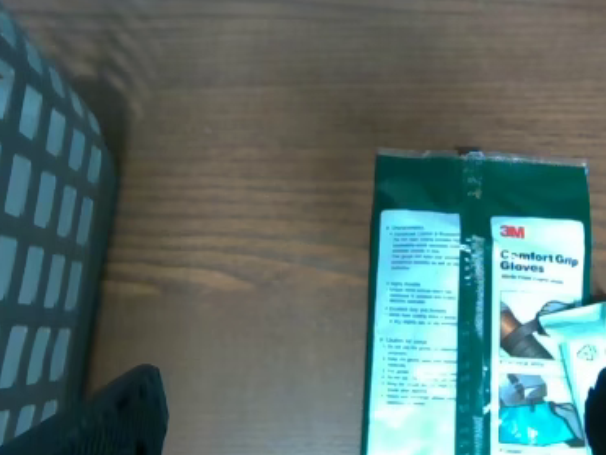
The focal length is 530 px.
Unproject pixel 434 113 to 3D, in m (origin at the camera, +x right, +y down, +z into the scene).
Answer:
(0.091, -0.079, 0.356)

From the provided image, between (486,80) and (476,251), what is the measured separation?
0.414ft

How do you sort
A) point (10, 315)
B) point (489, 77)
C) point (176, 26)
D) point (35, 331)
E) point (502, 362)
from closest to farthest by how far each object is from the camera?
point (10, 315) → point (35, 331) → point (502, 362) → point (489, 77) → point (176, 26)

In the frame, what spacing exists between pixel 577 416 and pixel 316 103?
0.257 m

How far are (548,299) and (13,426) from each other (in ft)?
0.931

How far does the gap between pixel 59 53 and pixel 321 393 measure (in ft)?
1.016

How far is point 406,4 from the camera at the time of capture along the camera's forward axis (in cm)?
37.9

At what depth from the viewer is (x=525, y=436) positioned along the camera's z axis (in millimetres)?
288

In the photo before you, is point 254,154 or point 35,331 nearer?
point 35,331

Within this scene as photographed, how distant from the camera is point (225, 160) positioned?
37.0 centimetres

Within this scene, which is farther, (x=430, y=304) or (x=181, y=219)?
(x=181, y=219)

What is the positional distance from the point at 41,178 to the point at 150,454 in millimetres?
203

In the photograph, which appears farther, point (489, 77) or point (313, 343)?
point (489, 77)

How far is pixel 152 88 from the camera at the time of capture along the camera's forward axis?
1.284 feet

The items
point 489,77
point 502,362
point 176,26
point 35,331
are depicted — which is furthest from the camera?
point 176,26

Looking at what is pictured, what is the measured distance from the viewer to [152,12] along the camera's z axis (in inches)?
16.03

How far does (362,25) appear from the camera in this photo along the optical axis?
0.380 m

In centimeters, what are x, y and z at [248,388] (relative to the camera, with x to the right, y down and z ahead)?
(-3.2, 9.8, 33.2)

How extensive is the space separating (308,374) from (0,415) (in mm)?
156

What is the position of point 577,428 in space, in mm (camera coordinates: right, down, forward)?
(154, 113, 283)

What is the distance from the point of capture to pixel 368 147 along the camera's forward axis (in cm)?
35.7

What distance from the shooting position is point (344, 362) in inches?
12.86

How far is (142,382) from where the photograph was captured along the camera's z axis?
0.099 metres
